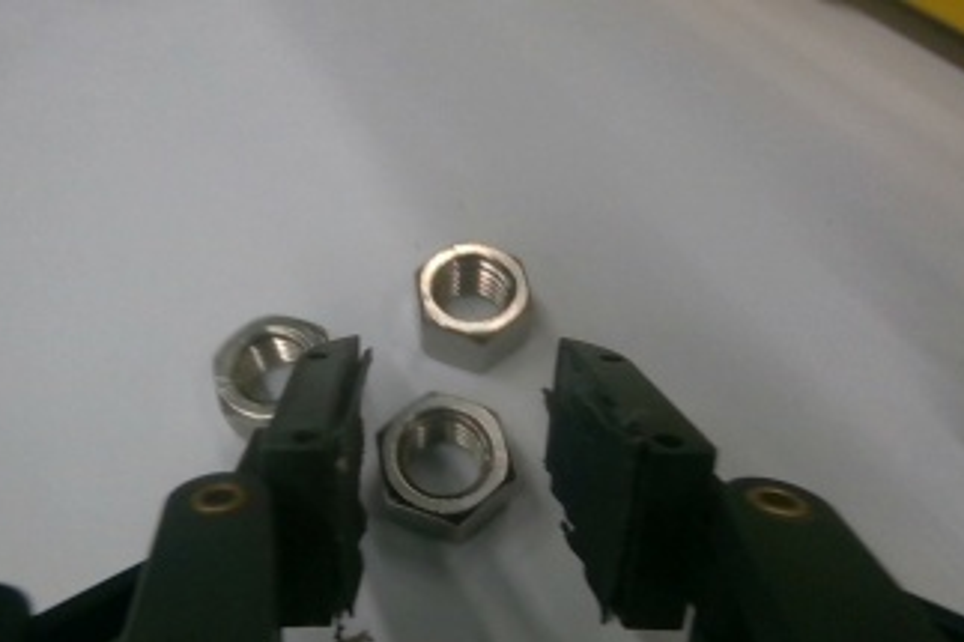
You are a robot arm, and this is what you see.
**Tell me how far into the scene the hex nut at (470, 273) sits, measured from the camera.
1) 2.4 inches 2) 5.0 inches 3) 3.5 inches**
2

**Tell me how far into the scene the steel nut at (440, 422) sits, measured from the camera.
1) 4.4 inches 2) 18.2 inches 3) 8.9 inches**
1

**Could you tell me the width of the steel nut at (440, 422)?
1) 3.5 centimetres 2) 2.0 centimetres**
2

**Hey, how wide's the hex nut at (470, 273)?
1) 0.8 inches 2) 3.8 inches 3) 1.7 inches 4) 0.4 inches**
1

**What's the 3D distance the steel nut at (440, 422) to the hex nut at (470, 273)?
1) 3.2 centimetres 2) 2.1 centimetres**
1

